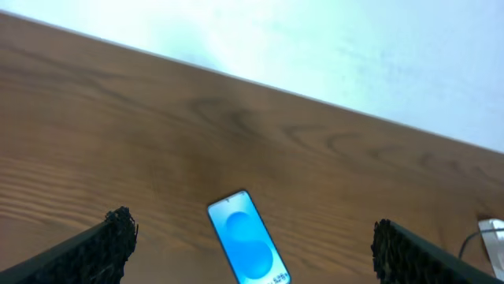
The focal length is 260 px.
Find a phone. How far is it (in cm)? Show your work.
Position in the image: (253, 255)
Opposite edges: (227, 255), (269, 234)
Size in pixels = sqrt((269 - 227)^2 + (255 - 234)^2) = 47 px
Physical size ≈ 7.2 cm
Depth = focal length * physical size / size in pixels = 260 * 7.2 / 47 = 39.8 cm
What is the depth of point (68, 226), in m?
0.349
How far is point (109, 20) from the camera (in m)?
0.475
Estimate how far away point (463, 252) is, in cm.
51.4
